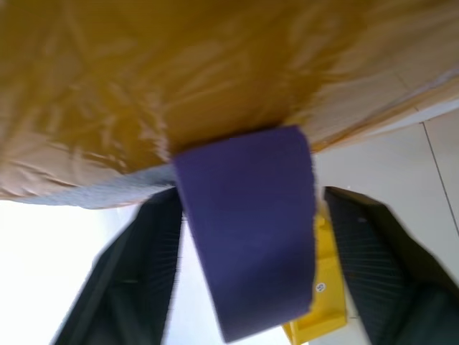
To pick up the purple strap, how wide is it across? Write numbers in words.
thirty-three millimetres
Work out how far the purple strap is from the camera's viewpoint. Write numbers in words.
seventy-five millimetres
